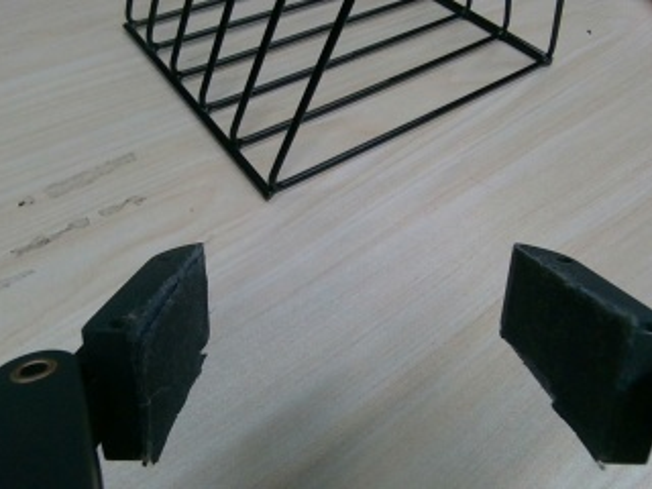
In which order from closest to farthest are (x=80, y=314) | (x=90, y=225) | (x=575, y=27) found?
1. (x=80, y=314)
2. (x=90, y=225)
3. (x=575, y=27)

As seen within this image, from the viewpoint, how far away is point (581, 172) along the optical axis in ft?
0.690

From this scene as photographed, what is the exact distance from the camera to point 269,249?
0.571 feet

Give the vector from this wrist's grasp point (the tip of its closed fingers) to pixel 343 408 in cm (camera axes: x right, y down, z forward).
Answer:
(-0.2, 4.5, 2.7)

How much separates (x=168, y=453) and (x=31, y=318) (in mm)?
70

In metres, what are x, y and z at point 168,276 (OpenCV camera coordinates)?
(-0.029, 0.006, 0.082)

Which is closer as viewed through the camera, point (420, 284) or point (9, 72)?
point (420, 284)

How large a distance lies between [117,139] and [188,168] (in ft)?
0.132

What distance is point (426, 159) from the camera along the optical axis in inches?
8.22

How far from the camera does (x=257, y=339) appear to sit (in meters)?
0.153

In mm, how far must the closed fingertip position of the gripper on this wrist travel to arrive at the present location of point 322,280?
55

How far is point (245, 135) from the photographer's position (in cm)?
21.2

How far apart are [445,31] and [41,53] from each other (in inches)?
9.38

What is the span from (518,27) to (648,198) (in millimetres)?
149

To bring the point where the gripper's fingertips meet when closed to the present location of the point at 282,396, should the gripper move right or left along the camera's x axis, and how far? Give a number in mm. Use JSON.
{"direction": "left", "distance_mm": 22}

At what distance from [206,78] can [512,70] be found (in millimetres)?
173

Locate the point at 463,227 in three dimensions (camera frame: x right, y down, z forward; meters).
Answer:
(0.057, -0.007, 0.186)

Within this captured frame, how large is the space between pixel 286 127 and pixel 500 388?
0.148 metres

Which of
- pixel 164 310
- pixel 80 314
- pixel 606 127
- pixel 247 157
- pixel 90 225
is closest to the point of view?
pixel 164 310

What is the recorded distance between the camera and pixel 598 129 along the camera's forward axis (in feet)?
0.754

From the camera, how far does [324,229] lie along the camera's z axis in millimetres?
182

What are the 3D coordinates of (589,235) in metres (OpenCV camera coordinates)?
(0.111, -0.004, 0.188)

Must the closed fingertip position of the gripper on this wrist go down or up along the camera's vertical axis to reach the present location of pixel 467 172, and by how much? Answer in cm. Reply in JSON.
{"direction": "up", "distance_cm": 4.1}

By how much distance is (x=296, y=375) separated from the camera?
0.146 m

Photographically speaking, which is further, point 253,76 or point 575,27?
point 575,27

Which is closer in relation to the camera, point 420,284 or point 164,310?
point 164,310

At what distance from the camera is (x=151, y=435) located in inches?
2.78
